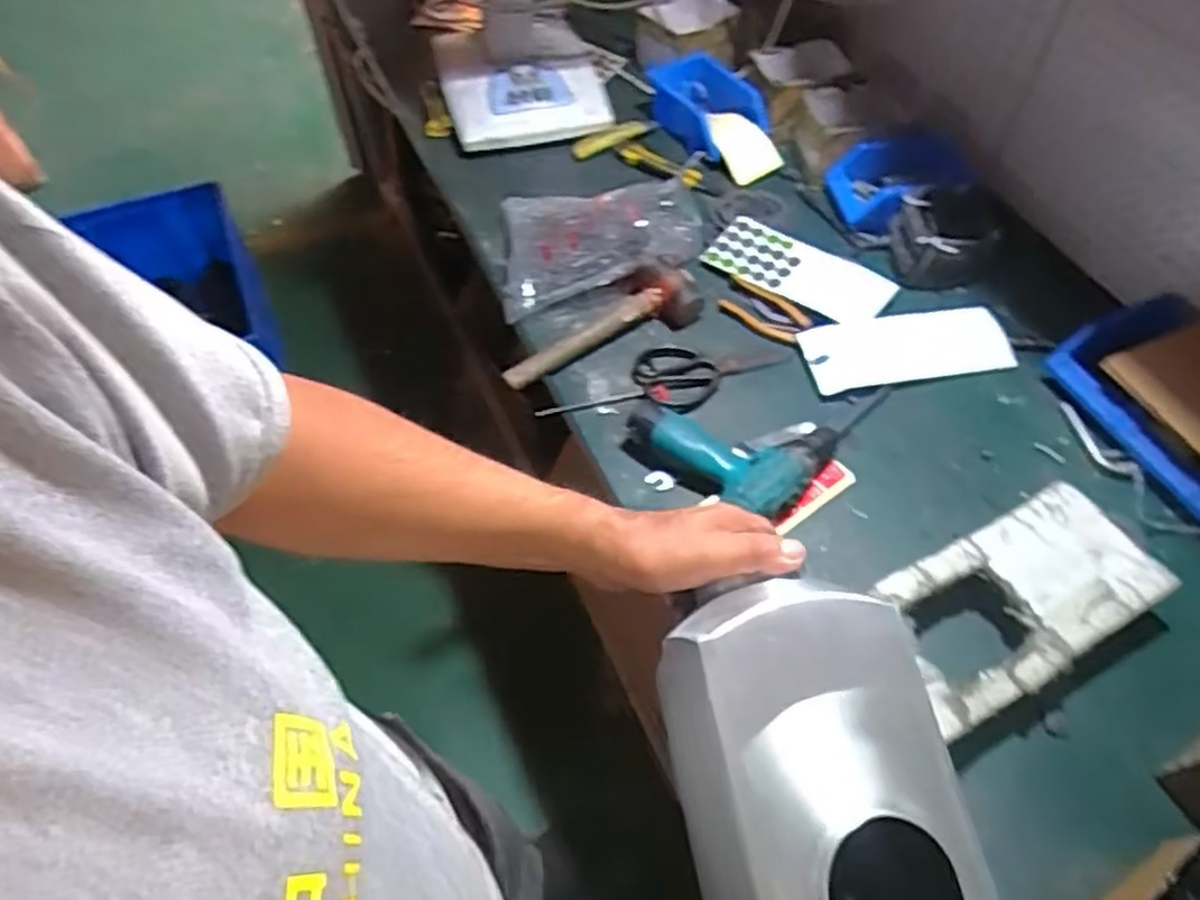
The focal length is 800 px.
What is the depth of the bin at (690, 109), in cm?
125.2
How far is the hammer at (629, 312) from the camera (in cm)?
100.6
